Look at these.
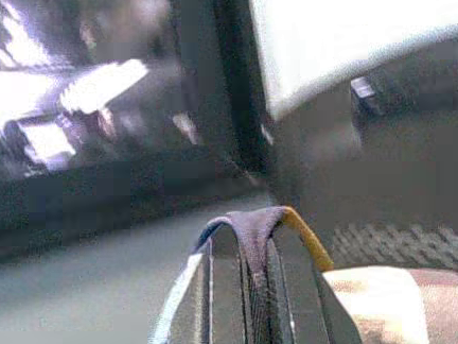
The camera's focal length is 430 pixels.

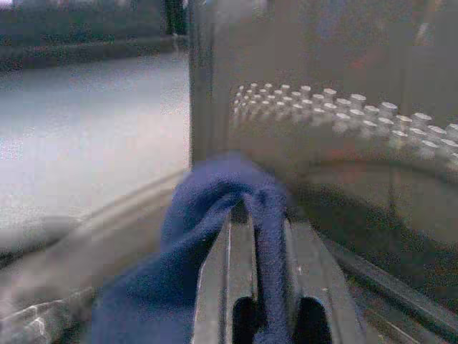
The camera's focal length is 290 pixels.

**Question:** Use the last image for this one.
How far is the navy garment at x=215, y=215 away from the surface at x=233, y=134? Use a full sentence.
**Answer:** From the navy garment at x=215, y=215 to the surface at x=233, y=134 it is 256 millimeters.

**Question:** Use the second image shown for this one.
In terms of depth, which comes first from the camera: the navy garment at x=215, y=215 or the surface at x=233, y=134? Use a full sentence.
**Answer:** Between the navy garment at x=215, y=215 and the surface at x=233, y=134, the one that comes first in depth is the navy garment at x=215, y=215.

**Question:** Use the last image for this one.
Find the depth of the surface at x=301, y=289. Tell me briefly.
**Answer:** The scene depth at the surface at x=301, y=289 is 66 millimeters.

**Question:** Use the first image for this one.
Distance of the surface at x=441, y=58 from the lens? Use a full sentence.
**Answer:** In camera coordinates, the surface at x=441, y=58 has a depth of 290 millimeters.

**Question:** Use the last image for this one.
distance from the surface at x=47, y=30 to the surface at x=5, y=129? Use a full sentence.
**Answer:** Taking depth into account, the surface at x=47, y=30 and the surface at x=5, y=129 are 157 millimeters apart.

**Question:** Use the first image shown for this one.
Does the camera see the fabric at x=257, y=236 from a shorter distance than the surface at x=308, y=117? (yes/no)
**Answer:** Yes.

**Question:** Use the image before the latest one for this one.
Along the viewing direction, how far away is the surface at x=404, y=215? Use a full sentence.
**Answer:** The camera is separated from the surface at x=404, y=215 by 343 millimeters.

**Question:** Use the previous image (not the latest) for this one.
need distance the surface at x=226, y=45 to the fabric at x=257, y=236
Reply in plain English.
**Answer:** Straight-line distance, the surface at x=226, y=45 to the fabric at x=257, y=236: 651 millimeters.

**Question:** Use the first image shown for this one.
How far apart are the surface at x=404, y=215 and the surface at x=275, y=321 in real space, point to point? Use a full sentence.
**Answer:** The surface at x=275, y=321 lies at a distance from the surface at x=404, y=215 of about 295 millimeters.

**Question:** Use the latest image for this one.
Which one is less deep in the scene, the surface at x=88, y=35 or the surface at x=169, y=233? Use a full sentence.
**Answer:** Depth-wise, of the surface at x=88, y=35 and the surface at x=169, y=233, the nearer is the surface at x=169, y=233.

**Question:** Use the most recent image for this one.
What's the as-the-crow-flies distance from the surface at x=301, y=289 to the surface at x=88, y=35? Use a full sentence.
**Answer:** The distance from the surface at x=301, y=289 to the surface at x=88, y=35 is 513 millimeters.

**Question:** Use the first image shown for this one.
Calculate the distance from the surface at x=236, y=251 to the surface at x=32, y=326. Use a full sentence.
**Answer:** Measured point to point, the surface at x=236, y=251 and the surface at x=32, y=326 are 541 millimeters apart.

